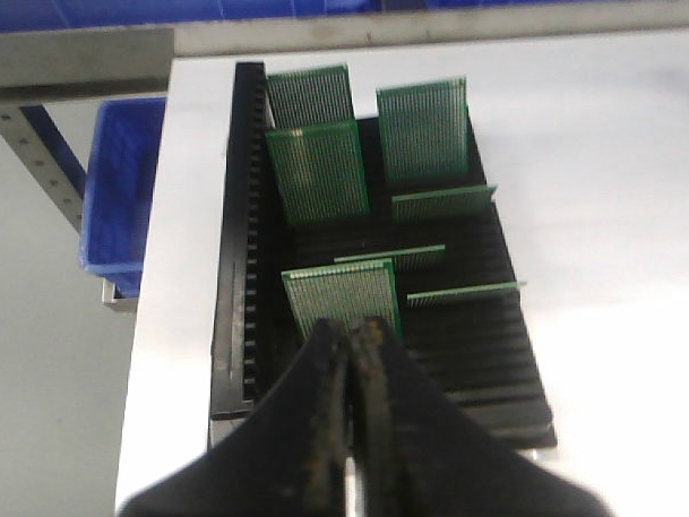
Question: Looking at this photo, what's the depth of the spot at pixel (104, 55)?
a: 1693 mm
b: 931 mm
c: 513 mm
Answer: c

Question: Looking at this photo, what's the depth of the spot at pixel (553, 71)?
a: 499 mm
b: 893 mm
Answer: a

Question: Looking at this photo, what's the depth of the spot at pixel (649, 407)?
a: 511 mm
b: 349 mm
c: 749 mm
d: 238 mm
Answer: b

Question: Looking at this photo, what's the depth of the spot at pixel (470, 46)?
a: 519 mm
b: 850 mm
c: 317 mm
d: 194 mm
Answer: a

Question: Looking at this photo, what's the depth of the spot at pixel (281, 55)?
a: 519 mm
b: 325 mm
c: 828 mm
Answer: a

Question: Looking at this photo, what's the depth of the spot at pixel (517, 201)?
a: 1654 mm
b: 841 mm
c: 3253 mm
d: 427 mm
Answer: d

Question: How far off is the spot at pixel (675, 427) from whoever took this picture?
a: 343 mm
b: 581 mm
Answer: a

Question: Find the real distance, not the image one, between the spot at pixel (104, 55) and the spot at pixel (470, 46).
a: 726 mm
b: 343 mm
Answer: b

